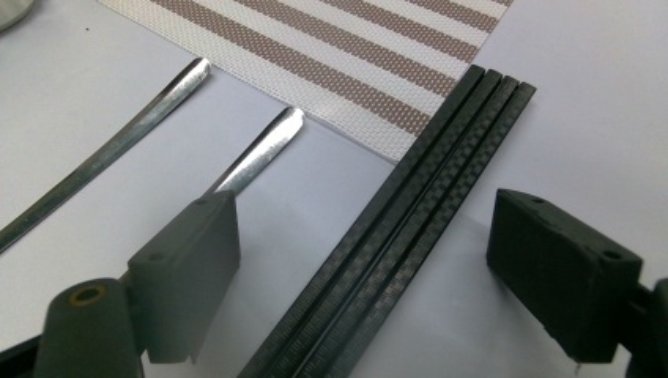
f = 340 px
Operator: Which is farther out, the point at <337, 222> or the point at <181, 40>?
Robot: point at <181, 40>
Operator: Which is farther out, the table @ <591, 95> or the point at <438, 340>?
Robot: table @ <591, 95>
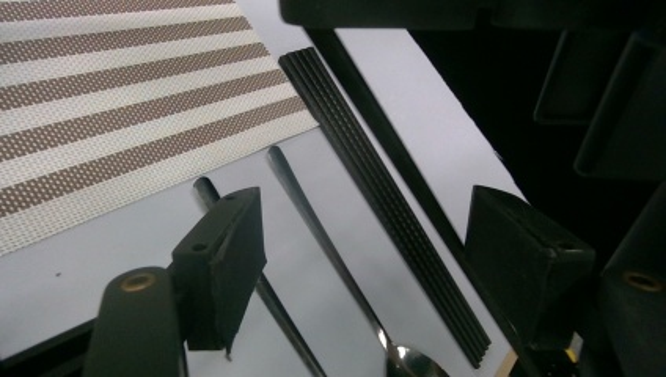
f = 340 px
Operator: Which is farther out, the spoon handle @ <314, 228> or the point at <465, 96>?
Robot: point at <465, 96>
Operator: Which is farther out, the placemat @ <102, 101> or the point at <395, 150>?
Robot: point at <395, 150>
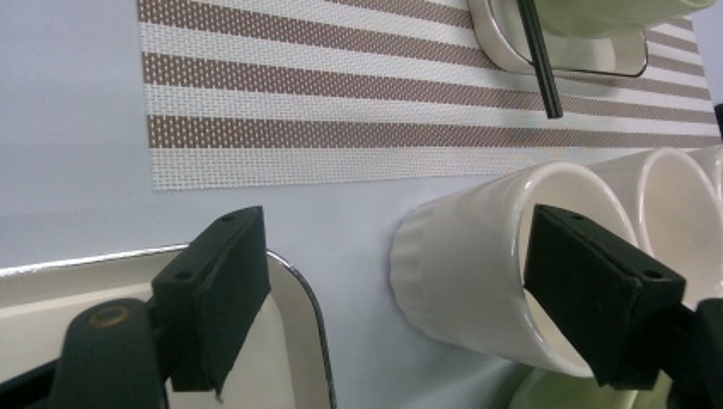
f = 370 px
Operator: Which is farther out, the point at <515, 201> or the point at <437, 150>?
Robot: point at <437, 150>
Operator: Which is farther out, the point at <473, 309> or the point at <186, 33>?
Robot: point at <186, 33>
